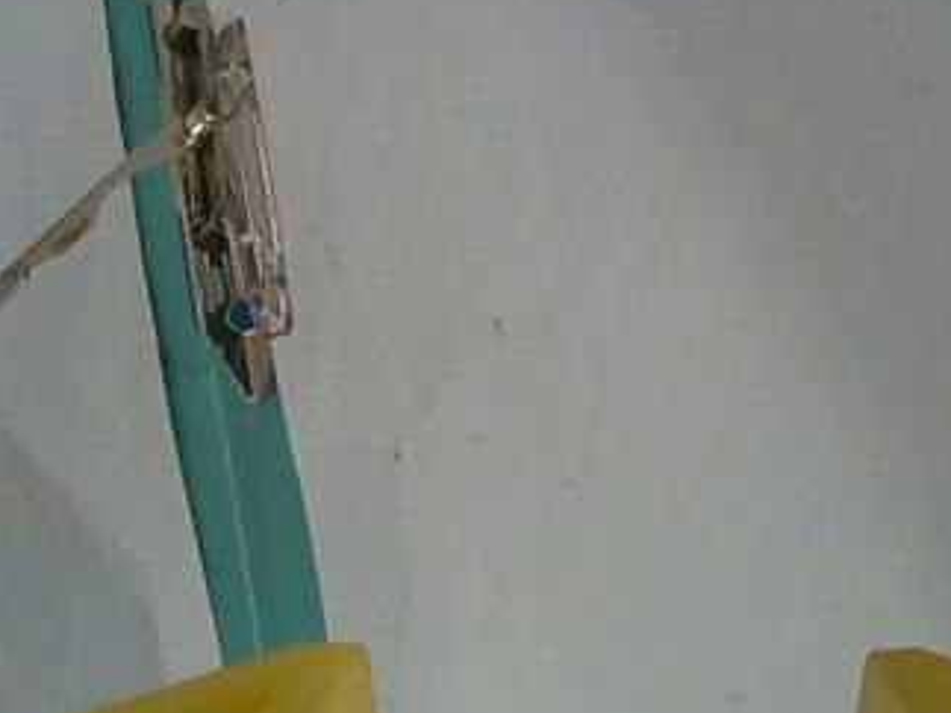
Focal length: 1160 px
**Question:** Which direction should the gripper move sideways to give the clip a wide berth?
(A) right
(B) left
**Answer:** A

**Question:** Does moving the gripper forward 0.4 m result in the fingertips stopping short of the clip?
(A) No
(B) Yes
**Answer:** A

